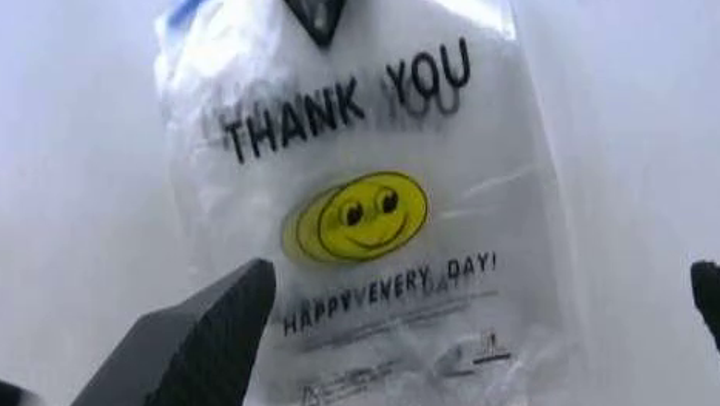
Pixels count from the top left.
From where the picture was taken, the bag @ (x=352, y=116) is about 46.6cm away.
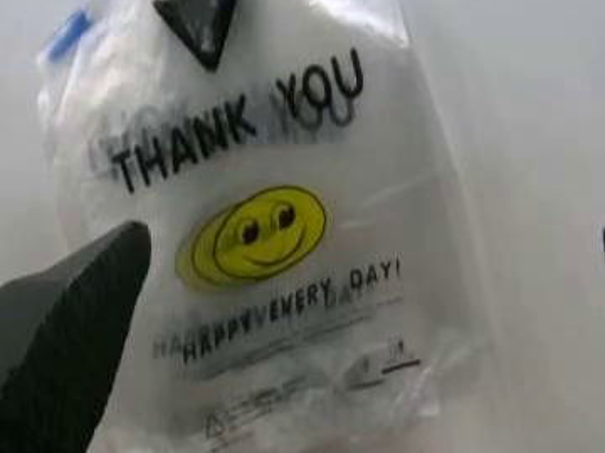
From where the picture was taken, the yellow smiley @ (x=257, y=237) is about 50.9cm away.
